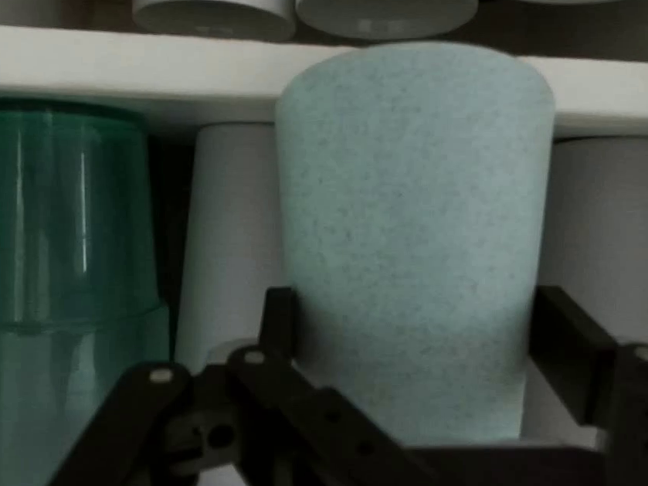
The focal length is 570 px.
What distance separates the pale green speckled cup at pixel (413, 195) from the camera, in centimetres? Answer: 13.3
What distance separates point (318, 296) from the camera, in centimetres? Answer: 14.6
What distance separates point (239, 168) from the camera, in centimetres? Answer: 23.8
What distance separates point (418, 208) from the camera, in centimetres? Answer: 13.3
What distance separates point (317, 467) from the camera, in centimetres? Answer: 8.6
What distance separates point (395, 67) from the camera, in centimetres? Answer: 13.0
